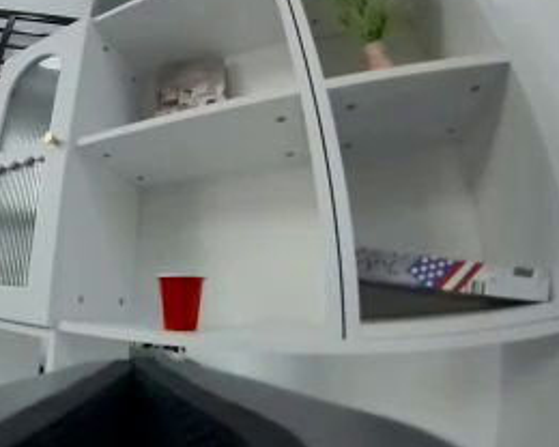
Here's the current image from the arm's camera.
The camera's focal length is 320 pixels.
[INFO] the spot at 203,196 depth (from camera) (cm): 67.7
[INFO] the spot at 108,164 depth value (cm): 56.0
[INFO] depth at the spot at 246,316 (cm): 61.7
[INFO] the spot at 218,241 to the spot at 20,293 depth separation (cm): 24.7
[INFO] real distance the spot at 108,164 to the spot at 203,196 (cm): 21.2
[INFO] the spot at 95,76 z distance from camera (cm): 54.5
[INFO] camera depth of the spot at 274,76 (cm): 70.6
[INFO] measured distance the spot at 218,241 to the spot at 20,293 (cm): 38.7
